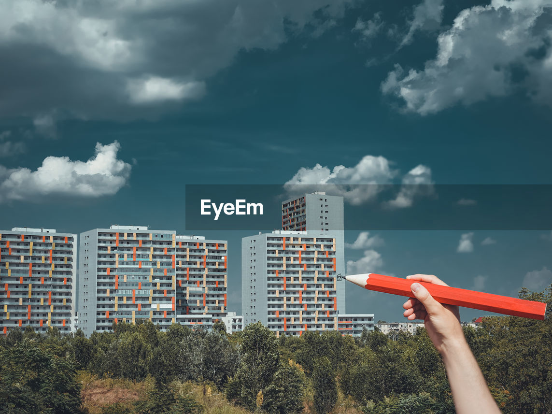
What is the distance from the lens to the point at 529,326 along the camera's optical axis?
131ft

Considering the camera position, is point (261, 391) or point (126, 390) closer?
point (261, 391)

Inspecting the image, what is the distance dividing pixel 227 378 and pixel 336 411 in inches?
525

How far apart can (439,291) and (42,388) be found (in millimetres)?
40502

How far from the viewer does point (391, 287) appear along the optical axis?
224 cm

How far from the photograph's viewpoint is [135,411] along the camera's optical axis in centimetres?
3469

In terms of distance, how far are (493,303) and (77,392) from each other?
45287 mm

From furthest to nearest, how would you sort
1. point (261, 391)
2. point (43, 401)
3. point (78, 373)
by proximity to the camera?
point (78, 373), point (261, 391), point (43, 401)

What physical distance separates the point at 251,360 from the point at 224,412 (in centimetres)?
931

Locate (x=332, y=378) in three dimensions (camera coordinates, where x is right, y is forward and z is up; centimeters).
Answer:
(590, 5594, -1781)

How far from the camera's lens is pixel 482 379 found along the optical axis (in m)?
2.08

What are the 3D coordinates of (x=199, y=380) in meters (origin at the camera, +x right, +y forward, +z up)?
(-8.48, 59.72, -19.21)

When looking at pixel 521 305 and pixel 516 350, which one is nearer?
pixel 521 305

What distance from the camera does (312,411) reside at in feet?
177

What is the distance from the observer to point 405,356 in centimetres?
5885

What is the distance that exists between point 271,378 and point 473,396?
142ft

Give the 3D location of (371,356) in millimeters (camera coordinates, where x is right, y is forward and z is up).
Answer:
(10626, 60300, -16671)

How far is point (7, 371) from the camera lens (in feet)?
123

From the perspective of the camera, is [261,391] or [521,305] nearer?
[521,305]

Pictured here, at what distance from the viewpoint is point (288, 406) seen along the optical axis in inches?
1741

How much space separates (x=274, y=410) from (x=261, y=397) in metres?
1.51

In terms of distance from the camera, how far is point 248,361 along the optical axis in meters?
44.0

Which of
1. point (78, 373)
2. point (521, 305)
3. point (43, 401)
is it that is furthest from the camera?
point (78, 373)
